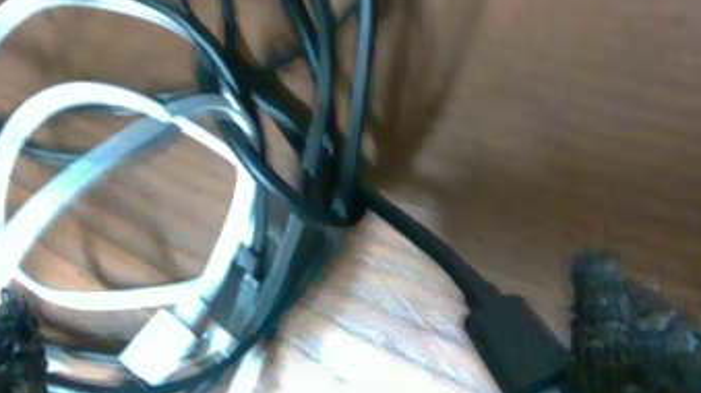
The up/down move of the end effector in its own frame that lines it up with the black USB plug at (526, 358) is 23 mm down.
The left/right gap between the gripper fingers and the black USB plug at (526, 358) measures 45 mm to the right.
The approach-axis offset between the TCP and the black USB plug at (526, 358) is 21 mm.
